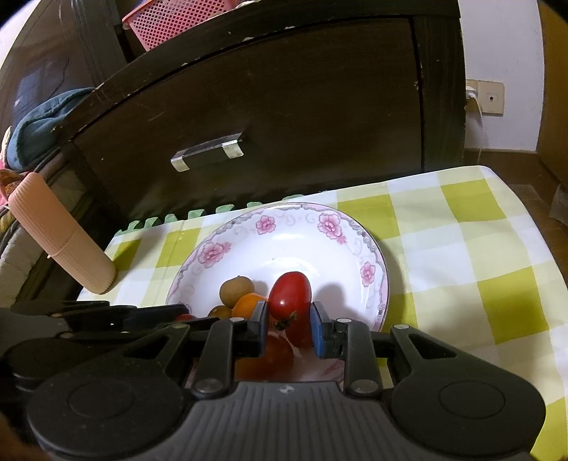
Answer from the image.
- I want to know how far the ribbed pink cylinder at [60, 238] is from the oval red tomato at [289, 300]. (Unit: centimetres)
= 28.7
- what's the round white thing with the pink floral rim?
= a plate
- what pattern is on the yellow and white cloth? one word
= checkered
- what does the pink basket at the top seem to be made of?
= It looks like it's made of plastic.
